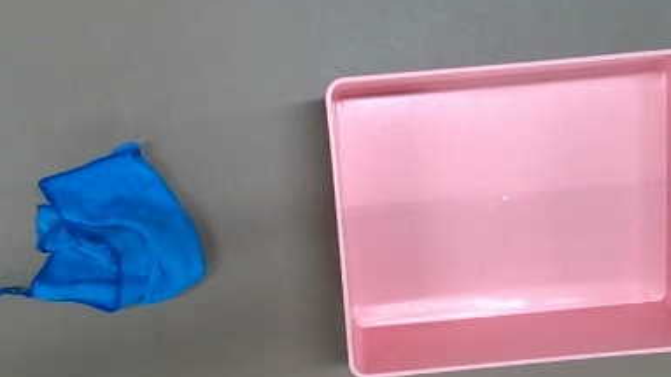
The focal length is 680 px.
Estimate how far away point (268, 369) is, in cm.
66.2
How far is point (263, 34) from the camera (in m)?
0.601
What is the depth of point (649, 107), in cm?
61.0
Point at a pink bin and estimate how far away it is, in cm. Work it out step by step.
Position in the image: (542, 211)
Opposite edges: (535, 64), (561, 358)
Span in pixels = √((561 − 535)² + (358 − 64)²) = 295 px
Actual span ≈ 24.9 cm
Distance from the camera = focal length × actual span ÷ span in pixels = 680 × 24.9 ÷ 295 = 57.4 cm
